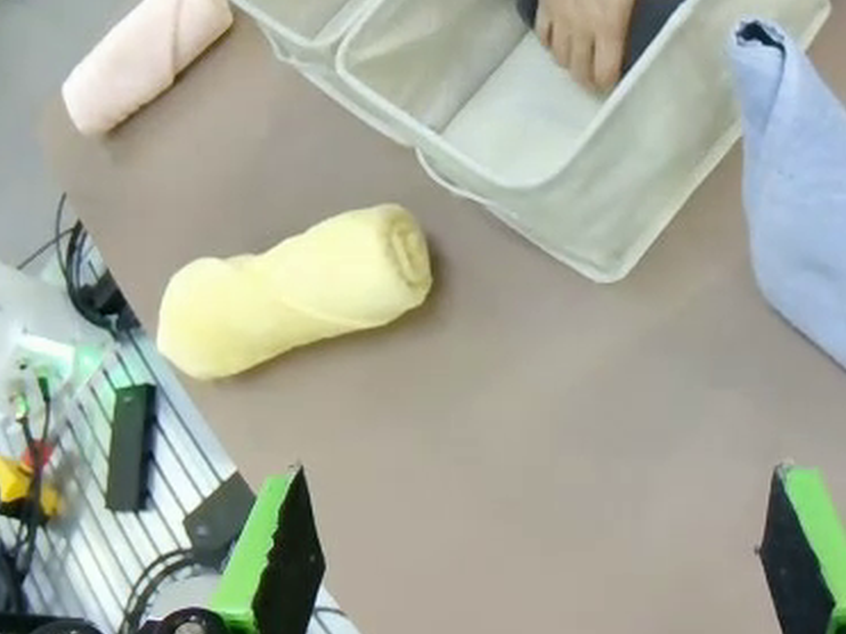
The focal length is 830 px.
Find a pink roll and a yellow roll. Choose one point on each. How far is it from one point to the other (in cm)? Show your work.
Pink roll: pixel (185, 17), depth ≈ 81.5 cm
Yellow roll: pixel (352, 274), depth ≈ 56.5 cm
Offset in the image plane ≈ 36.7 cm
Depth offset = 81.5 - 56.5 = 25.0 cm
Distance = √(offset in the image plane² + depth offset²) = √(36.7² + 25.0²) = 44.4 cm
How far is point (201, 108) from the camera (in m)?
0.828
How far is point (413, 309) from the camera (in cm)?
62.3
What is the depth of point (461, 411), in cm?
57.0
